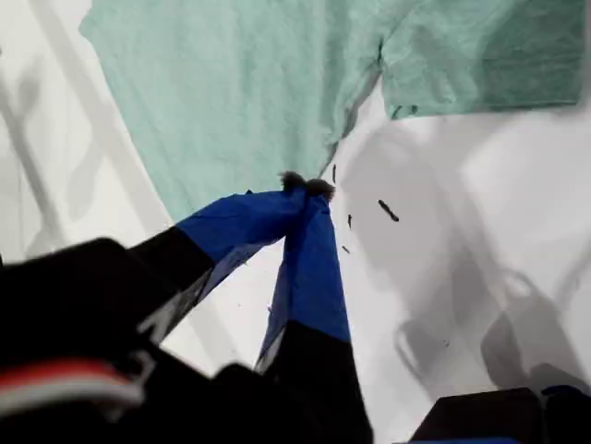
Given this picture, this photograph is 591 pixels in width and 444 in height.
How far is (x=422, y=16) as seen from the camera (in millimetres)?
217

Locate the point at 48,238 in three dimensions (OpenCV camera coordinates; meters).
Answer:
(-0.253, 0.017, 0.473)

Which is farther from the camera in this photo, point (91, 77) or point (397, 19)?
point (91, 77)

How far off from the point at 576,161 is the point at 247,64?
0.203 meters

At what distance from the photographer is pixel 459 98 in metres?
0.214

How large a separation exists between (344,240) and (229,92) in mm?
132

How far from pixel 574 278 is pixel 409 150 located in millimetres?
98

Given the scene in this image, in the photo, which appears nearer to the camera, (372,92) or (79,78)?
(372,92)

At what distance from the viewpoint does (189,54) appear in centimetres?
32.9

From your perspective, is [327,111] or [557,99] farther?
[327,111]

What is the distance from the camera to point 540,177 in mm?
194

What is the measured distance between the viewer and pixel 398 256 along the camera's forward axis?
0.253 meters

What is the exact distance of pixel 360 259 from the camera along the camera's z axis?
26.8cm

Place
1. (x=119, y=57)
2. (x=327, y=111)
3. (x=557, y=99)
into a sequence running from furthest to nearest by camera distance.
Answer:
1. (x=119, y=57)
2. (x=327, y=111)
3. (x=557, y=99)

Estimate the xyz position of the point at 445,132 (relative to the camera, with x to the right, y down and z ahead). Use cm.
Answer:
(7.6, -4.4, 22.6)

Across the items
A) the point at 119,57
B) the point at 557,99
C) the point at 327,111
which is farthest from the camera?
the point at 119,57

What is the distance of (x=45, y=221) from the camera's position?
0.474 metres

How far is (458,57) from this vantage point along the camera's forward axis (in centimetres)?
21.0

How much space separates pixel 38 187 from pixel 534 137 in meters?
0.465

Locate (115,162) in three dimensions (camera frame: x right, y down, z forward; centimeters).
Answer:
(-15.4, -5.2, 39.7)

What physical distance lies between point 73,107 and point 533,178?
39.5 cm

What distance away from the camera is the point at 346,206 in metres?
0.269
